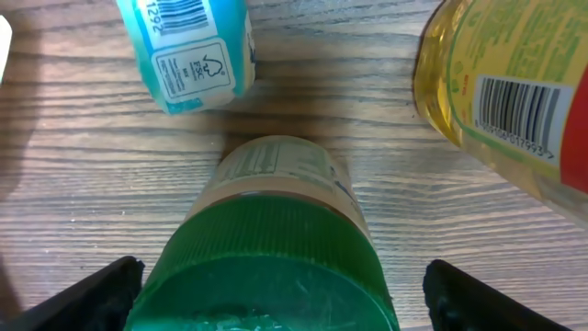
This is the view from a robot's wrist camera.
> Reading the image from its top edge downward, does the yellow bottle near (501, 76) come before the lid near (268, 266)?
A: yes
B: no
A
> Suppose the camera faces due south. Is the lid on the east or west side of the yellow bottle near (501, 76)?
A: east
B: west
A
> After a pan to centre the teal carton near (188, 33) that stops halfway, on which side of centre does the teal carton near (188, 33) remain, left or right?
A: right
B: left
B
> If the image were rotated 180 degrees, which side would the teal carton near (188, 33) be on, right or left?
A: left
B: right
B
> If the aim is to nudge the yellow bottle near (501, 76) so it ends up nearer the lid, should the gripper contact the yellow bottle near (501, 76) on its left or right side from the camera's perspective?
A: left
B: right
B
